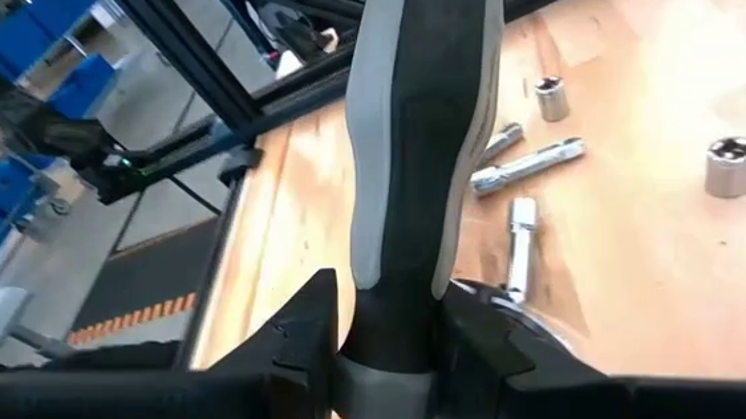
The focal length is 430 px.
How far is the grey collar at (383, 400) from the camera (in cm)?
8.4
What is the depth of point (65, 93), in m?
3.347
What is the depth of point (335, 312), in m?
0.082
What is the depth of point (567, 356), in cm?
6.4
